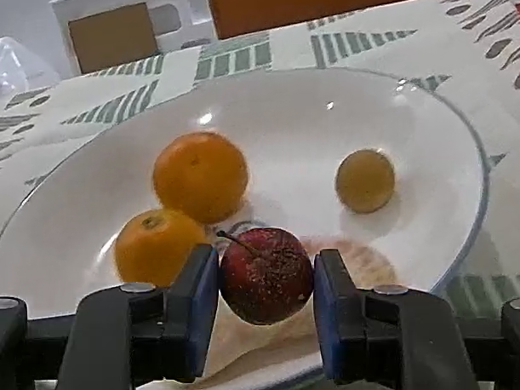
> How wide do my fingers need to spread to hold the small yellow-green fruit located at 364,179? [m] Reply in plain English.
Something like 0.026 m.
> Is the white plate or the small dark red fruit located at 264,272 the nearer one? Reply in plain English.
The small dark red fruit, I think.
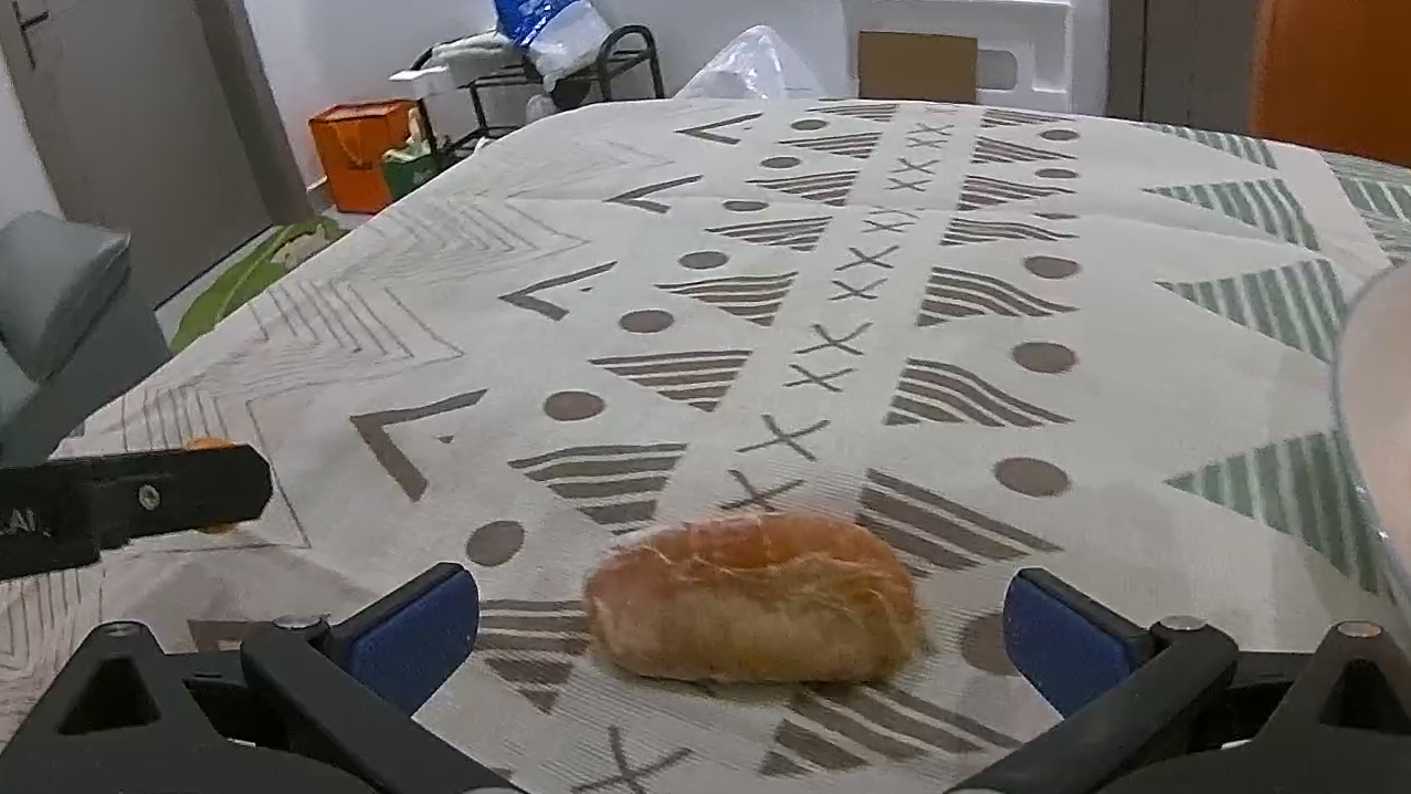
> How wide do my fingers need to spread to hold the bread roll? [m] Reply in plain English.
Something like 0.035 m.
